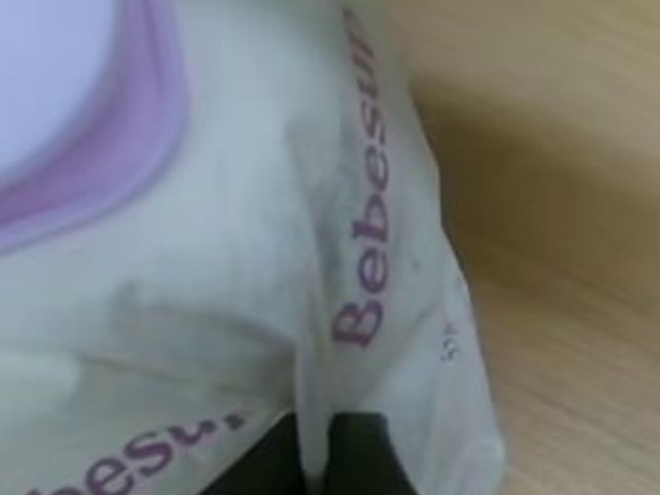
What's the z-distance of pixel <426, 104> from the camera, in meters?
Seen from the camera, pixel <426, 104> lies at a depth of 0.180 meters.
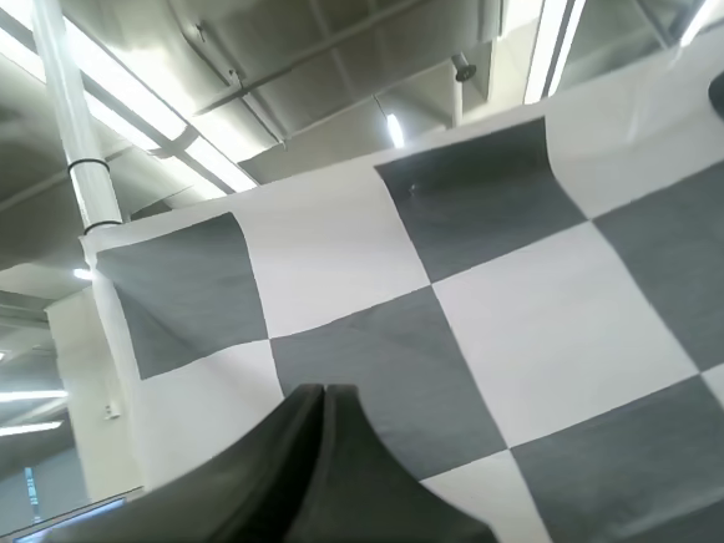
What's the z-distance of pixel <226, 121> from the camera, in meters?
Seen from the camera, pixel <226, 121> lies at a depth of 2.275 meters.
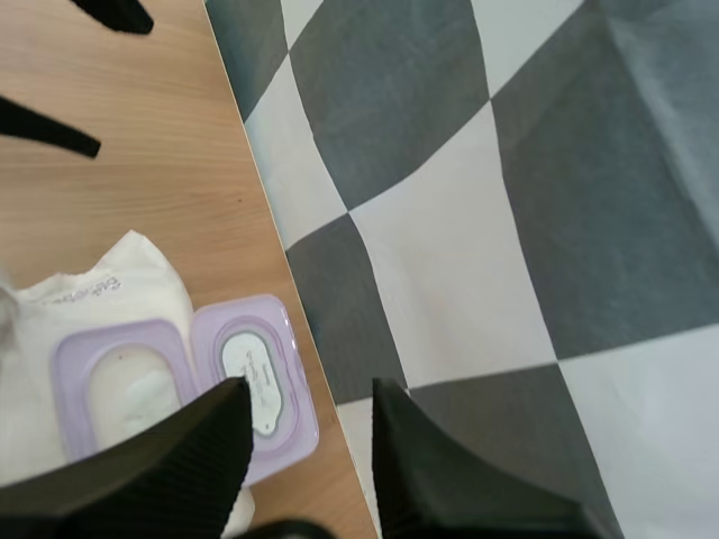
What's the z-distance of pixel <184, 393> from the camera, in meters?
Seen from the camera, pixel <184, 393> lies at a depth of 0.242 meters.
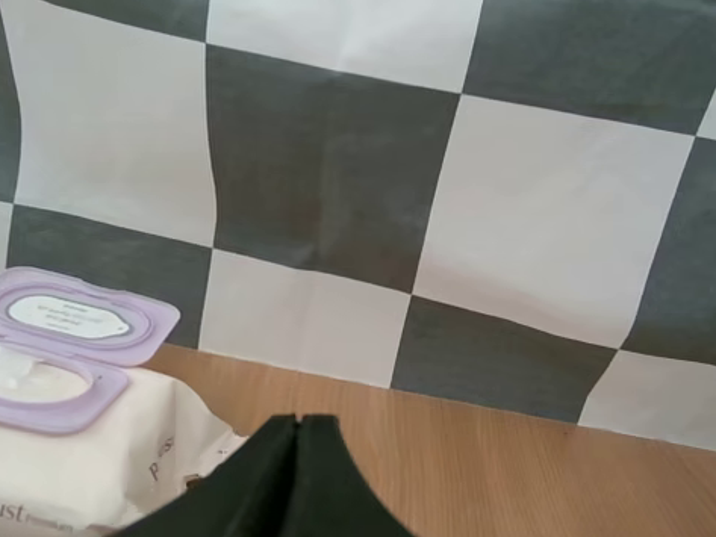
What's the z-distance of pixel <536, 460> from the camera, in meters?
Seen from the camera, pixel <536, 460> lies at a depth of 0.416 meters.
